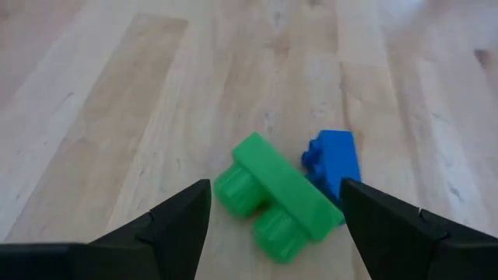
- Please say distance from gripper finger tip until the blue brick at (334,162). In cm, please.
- Around 4.4 cm to the blue brick at (334,162).
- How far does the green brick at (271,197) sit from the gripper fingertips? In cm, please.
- 2.7 cm in a straight line.
